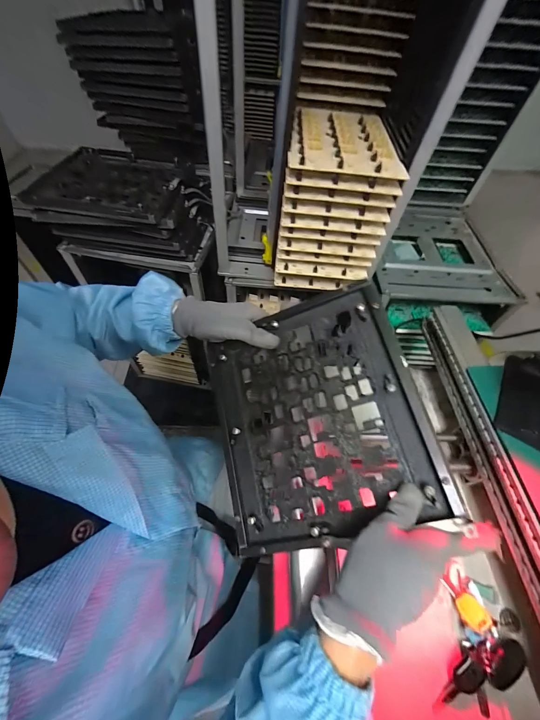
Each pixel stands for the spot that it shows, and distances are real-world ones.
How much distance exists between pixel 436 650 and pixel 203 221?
0.819m

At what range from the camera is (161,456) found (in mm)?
295

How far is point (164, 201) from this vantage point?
0.545 metres

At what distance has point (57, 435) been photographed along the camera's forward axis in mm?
197

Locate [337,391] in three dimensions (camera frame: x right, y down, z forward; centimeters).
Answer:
(8.0, 3.7, 33.2)

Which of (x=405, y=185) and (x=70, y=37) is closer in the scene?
(x=405, y=185)

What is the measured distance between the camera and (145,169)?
2.032 ft

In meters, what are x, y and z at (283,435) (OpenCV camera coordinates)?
(0.016, 0.092, 0.341)

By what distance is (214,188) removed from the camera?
19.30 inches

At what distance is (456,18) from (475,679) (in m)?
0.802

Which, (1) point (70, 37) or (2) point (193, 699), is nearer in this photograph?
(2) point (193, 699)

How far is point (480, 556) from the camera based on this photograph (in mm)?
405

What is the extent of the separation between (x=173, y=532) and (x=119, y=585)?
5.8 centimetres

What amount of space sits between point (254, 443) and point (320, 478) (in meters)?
0.090

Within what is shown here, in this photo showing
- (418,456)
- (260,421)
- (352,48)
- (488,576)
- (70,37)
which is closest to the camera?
(418,456)

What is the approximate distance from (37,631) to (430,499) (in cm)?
30.1

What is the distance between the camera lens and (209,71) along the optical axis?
0.350m

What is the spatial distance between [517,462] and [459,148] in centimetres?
76.7

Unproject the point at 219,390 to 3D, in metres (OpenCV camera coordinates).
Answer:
(-0.187, 0.113, 1.036)

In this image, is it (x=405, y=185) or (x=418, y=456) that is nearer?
(x=418, y=456)

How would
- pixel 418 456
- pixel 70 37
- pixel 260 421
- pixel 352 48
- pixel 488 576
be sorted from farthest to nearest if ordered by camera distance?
pixel 70 37 → pixel 352 48 → pixel 488 576 → pixel 260 421 → pixel 418 456

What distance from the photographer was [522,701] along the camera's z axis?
32.3 cm

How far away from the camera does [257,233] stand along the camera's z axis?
715 millimetres
